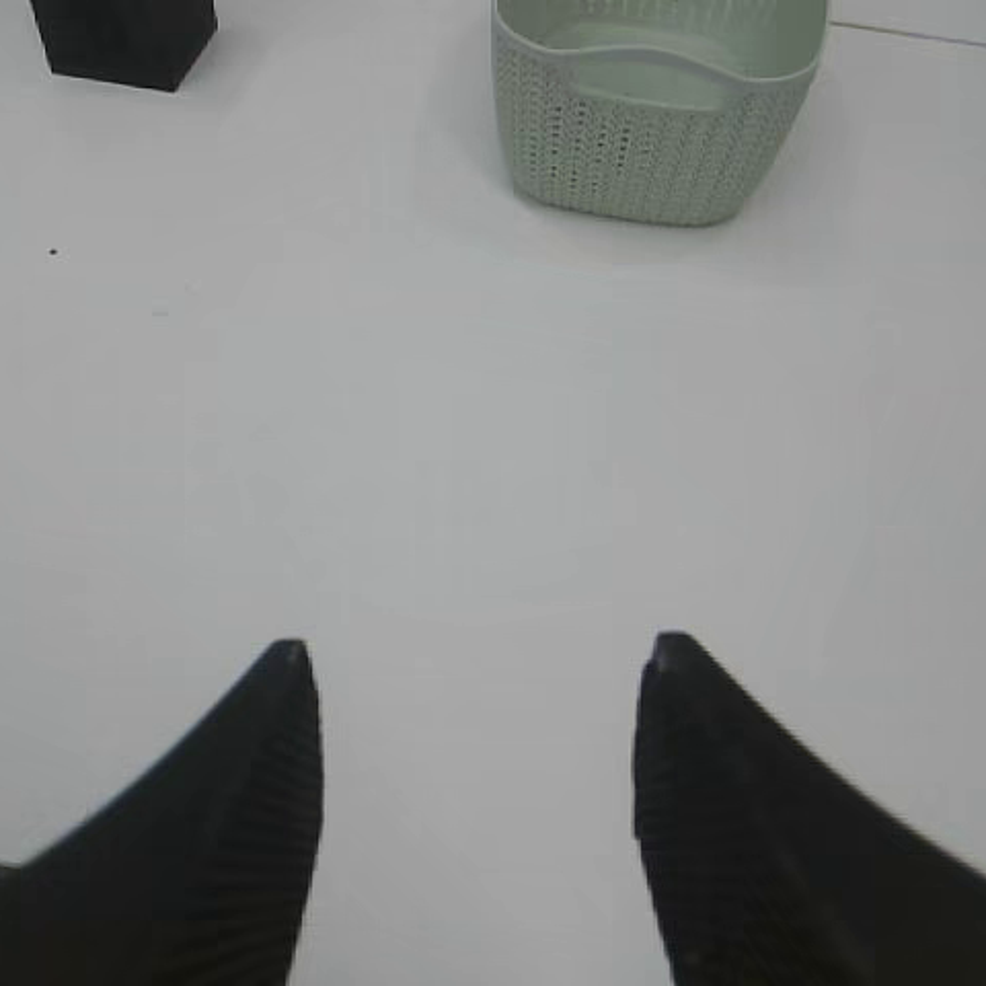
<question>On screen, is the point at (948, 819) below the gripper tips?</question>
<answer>Yes</answer>
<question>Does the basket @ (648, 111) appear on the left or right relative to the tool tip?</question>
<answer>Right!</answer>
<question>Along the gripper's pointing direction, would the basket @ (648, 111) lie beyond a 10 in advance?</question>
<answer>yes</answer>
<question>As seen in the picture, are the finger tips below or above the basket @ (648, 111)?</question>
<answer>Below</answer>
